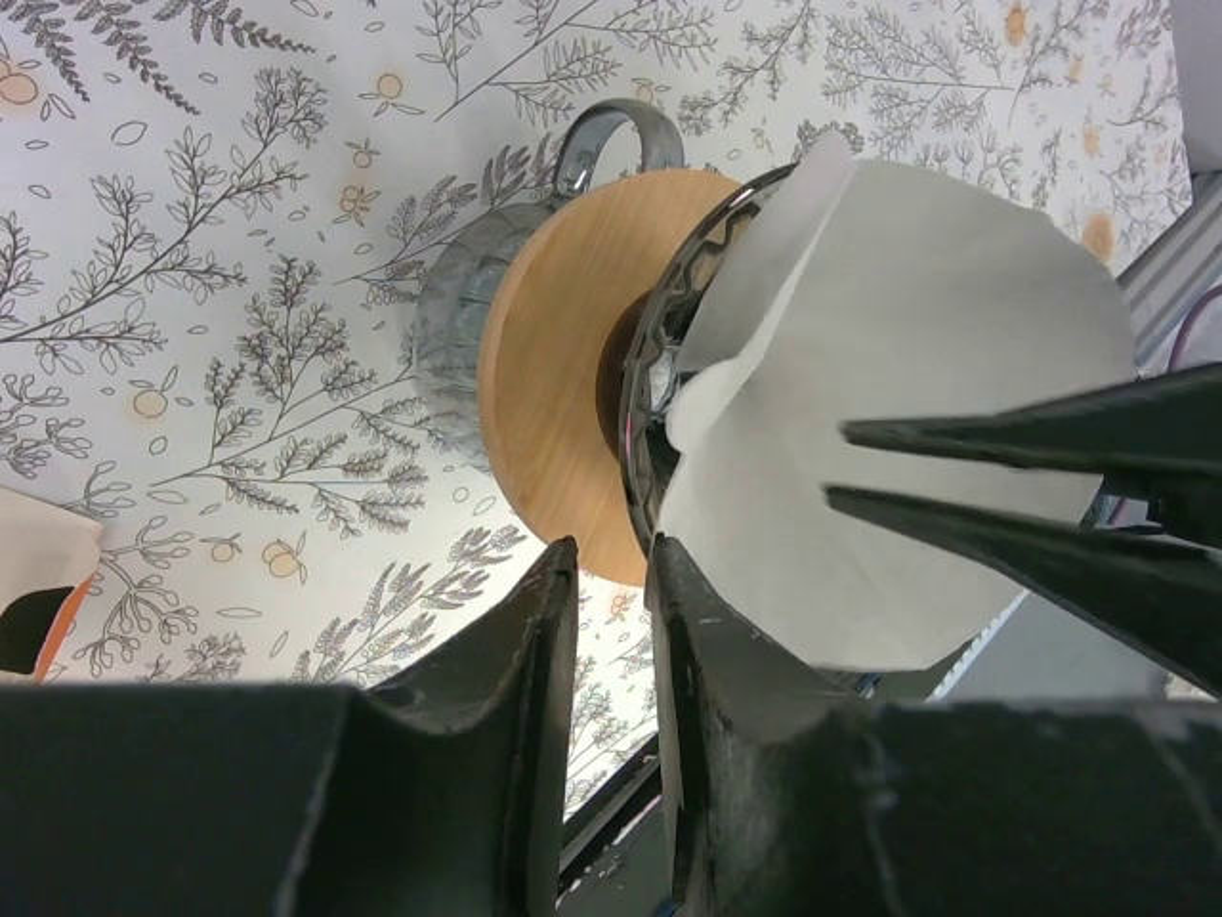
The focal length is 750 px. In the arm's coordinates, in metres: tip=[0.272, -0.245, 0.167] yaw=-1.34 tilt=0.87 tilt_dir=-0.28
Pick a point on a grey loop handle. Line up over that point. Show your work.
Grey loop handle: at (663, 153)
Spot straight below the gripper: (501, 508)
Offset right in the picture ~ 0.060 m
Offset up in the picture ~ 0.101 m
Picture right, in the arm's axes = (cos(yaw), sin(yaw)) = (cos(-1.34), sin(-1.34)) = (0.229, -0.973)
Picture up, in the arm's axes = (-sin(yaw), cos(yaw)) = (0.973, 0.229)
Move = offset right * picture right + offset up * picture up = 0.060 * (0.229, -0.973) + 0.101 * (0.973, 0.229) = (0.112, -0.035) m
Goal = tip + move = (0.272, -0.245) + (0.112, -0.035) = (0.384, -0.280) m
Distance to move = sqrt(0.112**2 + (-0.035)**2) = 0.117 m
Lined up already (within 0.02 m)? 0.117 >= 0.02, so no
